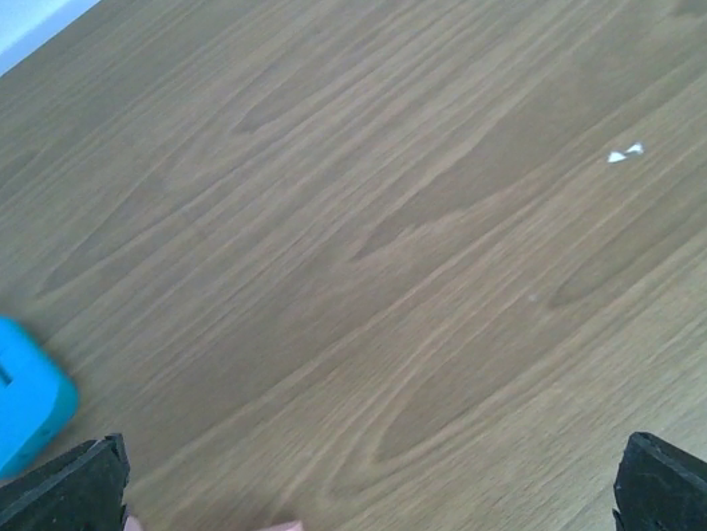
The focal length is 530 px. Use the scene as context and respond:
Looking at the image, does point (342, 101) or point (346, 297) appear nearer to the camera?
point (346, 297)

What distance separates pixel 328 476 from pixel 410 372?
2.18 inches

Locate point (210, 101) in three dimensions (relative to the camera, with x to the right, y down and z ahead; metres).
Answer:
(-0.074, -0.085, 0.277)

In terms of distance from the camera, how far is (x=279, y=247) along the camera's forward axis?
0.249 m

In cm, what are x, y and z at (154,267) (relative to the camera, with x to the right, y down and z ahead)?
(-9.6, 0.1, 25.5)

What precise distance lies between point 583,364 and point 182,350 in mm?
176

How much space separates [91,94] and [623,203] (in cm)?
27.6

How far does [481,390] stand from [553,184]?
0.099 meters

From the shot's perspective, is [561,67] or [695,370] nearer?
[695,370]

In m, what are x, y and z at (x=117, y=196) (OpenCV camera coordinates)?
(-0.120, -0.035, 0.269)

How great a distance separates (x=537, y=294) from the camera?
0.737 ft

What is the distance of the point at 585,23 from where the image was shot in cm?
25.7

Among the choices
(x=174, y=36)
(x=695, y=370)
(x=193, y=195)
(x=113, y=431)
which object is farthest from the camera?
(x=174, y=36)

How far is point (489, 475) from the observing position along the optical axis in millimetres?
208

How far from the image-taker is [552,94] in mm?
249

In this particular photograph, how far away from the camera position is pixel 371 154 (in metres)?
0.254

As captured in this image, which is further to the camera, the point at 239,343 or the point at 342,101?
the point at 342,101

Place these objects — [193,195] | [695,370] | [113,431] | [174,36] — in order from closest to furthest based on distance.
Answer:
[695,370] < [113,431] < [193,195] < [174,36]

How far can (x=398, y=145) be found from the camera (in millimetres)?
254

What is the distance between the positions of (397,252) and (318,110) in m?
0.085

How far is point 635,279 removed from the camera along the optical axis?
0.722 feet

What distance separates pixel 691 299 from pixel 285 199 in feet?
0.604

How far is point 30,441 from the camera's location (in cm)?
22.5
